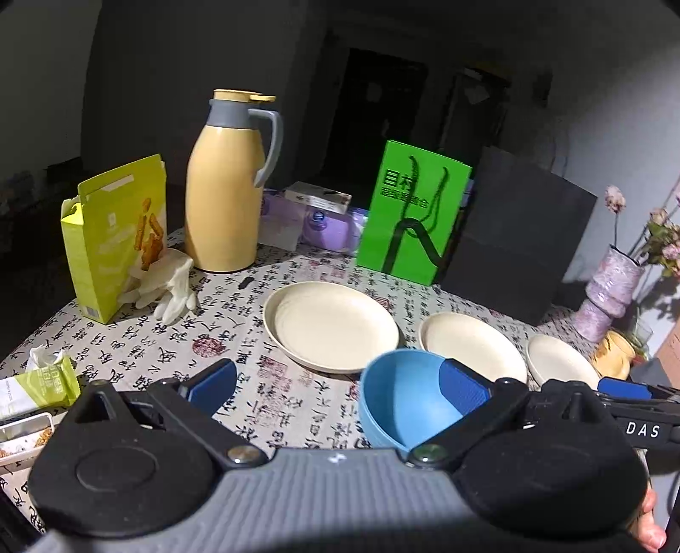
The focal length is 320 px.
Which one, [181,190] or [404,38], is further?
[404,38]

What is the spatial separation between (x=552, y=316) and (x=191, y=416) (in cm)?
88.9

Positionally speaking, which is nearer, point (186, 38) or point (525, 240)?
point (525, 240)

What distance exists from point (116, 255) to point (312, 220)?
0.423 m

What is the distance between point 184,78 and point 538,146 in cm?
309.9

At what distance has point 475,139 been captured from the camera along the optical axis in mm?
2797

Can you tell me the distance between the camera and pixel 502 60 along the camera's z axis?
2.637 m

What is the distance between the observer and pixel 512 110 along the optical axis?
7.735 ft

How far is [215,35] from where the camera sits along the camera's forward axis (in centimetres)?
209.2

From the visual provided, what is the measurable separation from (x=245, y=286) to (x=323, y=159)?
3.717m

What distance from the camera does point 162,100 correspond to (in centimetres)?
239.0

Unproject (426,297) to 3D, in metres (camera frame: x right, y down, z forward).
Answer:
(0.181, 0.030, 0.633)

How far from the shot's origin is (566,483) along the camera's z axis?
0.131 feet

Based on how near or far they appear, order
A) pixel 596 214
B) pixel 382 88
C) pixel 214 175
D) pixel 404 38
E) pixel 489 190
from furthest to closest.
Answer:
pixel 382 88 → pixel 404 38 → pixel 596 214 → pixel 489 190 → pixel 214 175

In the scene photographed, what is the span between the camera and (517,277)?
2.022 ft

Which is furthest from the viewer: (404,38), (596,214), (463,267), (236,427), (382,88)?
(382,88)

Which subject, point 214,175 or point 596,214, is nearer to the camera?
point 214,175

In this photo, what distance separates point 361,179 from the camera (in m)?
4.254

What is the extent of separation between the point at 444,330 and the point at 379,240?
0.775 feet

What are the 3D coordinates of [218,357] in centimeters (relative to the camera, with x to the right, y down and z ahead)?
(-15.6, 9.7, 38.4)

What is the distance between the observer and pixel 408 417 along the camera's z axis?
36.3cm

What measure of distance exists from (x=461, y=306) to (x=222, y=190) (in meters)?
0.518

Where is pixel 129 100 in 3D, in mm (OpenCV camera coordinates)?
(-2159, -1890, 2351)
